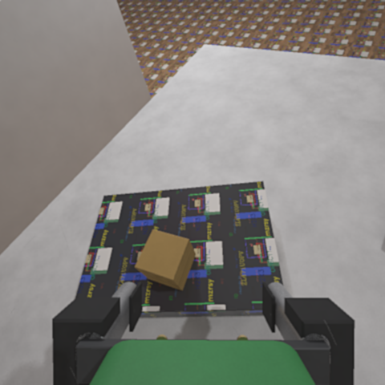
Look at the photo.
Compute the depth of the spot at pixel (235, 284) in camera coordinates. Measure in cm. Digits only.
23.6
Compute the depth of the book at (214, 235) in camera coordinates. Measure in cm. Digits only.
27.0
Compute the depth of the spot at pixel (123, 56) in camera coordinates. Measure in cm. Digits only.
74.2
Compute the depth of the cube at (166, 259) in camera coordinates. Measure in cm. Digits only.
22.1
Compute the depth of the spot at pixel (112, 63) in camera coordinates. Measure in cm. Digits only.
71.7
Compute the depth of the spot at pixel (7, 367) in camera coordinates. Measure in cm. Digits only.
26.3
